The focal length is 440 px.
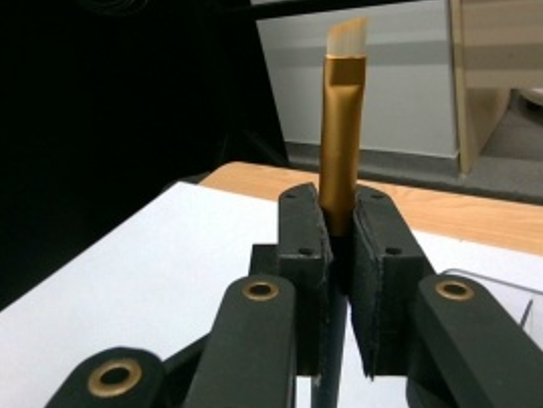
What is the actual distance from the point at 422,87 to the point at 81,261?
1.23 metres

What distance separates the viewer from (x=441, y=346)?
0.199 feet

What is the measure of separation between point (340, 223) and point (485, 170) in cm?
158.9

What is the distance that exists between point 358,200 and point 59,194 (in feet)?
4.64

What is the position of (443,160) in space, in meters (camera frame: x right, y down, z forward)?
(0.611, -0.155, 1.527)

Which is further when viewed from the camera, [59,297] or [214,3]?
[214,3]

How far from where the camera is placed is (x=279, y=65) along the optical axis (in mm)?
1703

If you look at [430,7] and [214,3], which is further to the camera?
[214,3]

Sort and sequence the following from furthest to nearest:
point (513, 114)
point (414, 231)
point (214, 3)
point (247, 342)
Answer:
point (513, 114), point (214, 3), point (414, 231), point (247, 342)

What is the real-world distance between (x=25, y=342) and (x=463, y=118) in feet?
4.45

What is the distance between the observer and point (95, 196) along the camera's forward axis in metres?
1.45

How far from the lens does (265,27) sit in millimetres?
1639

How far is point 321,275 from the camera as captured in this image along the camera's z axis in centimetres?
7.7

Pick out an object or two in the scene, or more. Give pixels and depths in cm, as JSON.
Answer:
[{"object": "makeup brush", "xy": [340, 116], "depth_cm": 8.7}]

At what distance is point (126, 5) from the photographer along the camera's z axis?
138.6cm

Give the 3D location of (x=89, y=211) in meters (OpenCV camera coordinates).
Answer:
(-0.582, 0.022, 1.439)

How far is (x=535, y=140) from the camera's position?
1565 millimetres

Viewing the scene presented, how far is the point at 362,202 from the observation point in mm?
96
